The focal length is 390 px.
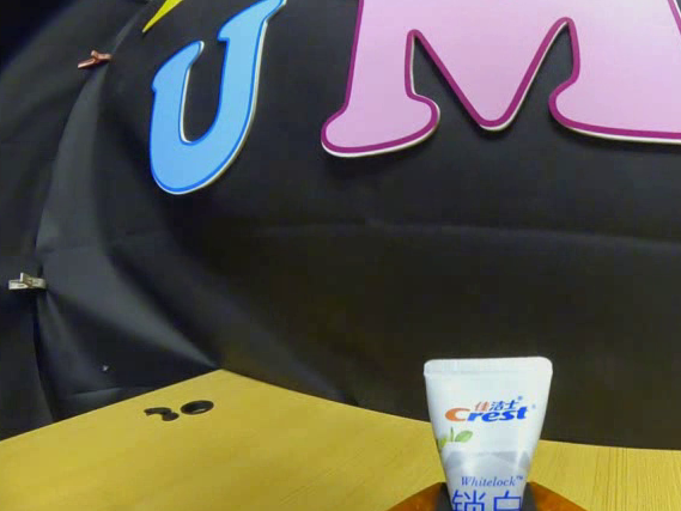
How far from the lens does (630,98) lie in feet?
0.691

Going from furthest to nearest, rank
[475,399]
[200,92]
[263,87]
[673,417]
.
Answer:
[200,92] > [263,87] > [673,417] > [475,399]

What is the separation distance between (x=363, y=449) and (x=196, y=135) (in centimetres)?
50.5

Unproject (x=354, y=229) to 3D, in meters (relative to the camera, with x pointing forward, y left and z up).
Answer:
(0.388, -0.014, 0.030)

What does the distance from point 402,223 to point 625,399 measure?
28.2 centimetres

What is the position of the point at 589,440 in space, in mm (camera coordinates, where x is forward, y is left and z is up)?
(284, -240, -213)

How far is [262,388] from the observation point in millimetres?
613

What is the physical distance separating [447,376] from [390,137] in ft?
0.858

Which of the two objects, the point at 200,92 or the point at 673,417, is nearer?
the point at 673,417

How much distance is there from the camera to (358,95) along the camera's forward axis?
34.3 cm

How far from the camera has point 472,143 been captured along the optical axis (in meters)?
0.294

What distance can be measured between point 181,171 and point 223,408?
0.392 metres

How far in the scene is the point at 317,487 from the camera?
0.303 m

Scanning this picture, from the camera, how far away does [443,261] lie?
336mm

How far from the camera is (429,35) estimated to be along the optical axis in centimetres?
30.1

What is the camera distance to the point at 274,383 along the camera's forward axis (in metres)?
0.608

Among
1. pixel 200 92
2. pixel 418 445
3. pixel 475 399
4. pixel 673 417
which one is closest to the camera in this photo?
pixel 475 399

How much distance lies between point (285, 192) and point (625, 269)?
0.353 m

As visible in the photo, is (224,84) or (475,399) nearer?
(475,399)

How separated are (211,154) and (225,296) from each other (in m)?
0.236

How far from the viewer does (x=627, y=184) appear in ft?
0.738

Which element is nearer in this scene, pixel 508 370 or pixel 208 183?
pixel 508 370

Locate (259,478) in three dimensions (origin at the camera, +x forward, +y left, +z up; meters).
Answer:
(0.328, 0.104, -0.241)
